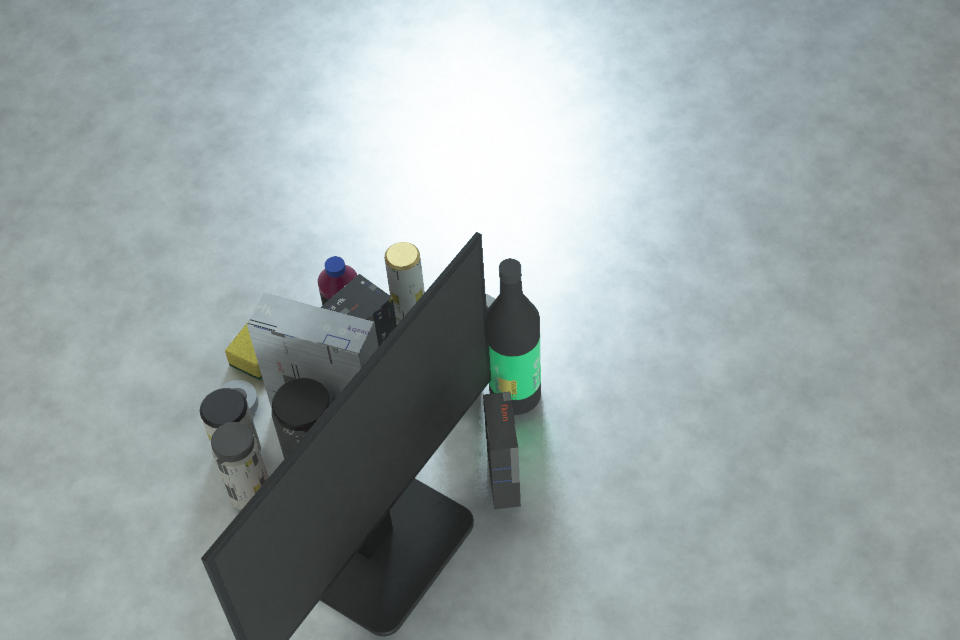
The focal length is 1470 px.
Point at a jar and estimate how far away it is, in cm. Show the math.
Location: (238, 462)
Opposite edges: (219, 471), (261, 456)
Apparent size = √((261 − 219)² + (471 − 456)²) = 45 px
Real size ≈ 5.9 cm
Depth = focal length × real size / apparent size = 1470 × 5.9 / 45 = 192.7 cm
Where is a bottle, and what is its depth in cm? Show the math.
Location: (514, 341)
Opposite edges: (489, 337), (539, 335)
Apparent size = √((539 − 489)² + (337 − 335)²) = 50 px
Real size ≈ 6.9 cm
Depth = focal length × real size / apparent size = 1470 × 6.9 / 50 = 202.9 cm
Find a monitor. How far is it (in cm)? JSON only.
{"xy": [365, 480], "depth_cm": 183.7}
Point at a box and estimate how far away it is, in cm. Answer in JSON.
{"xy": [502, 450], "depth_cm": 192.2}
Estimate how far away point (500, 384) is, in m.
2.083
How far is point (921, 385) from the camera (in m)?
2.138
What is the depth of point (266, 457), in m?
2.114
